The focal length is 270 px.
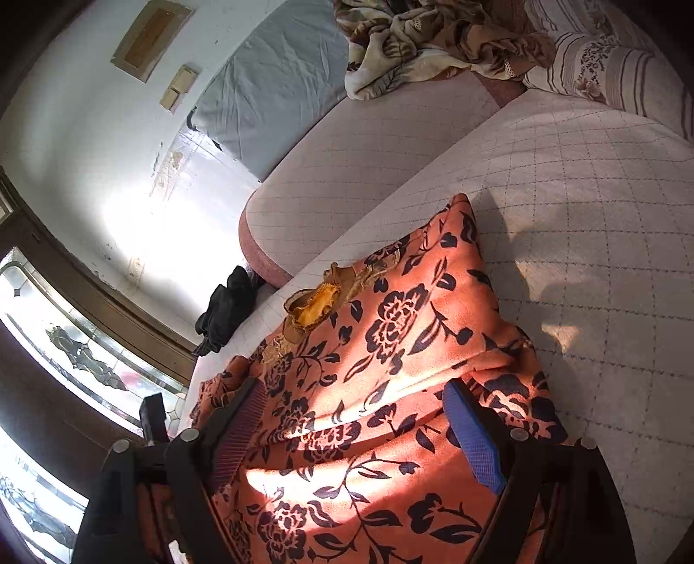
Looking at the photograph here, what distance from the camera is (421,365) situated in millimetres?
170

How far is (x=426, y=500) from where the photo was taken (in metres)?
0.119

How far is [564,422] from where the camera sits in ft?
0.328

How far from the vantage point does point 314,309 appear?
38.8cm

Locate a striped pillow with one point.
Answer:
(607, 57)

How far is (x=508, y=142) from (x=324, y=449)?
1.403 feet

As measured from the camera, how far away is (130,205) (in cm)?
77.7

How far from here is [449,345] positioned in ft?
0.526

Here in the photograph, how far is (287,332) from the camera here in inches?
16.17

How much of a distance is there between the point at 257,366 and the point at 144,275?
1.085m

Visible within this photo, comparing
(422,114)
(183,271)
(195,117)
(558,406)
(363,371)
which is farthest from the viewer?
(183,271)

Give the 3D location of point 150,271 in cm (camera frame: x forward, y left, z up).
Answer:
(102.4, 97.5, 15.8)

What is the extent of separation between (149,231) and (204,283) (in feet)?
1.183

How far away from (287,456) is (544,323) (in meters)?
0.247

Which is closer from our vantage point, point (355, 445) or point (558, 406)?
point (558, 406)

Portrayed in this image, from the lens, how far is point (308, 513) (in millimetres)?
159

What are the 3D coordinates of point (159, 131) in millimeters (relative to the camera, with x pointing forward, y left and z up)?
(600, 663, 597)

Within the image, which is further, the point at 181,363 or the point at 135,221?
the point at 181,363
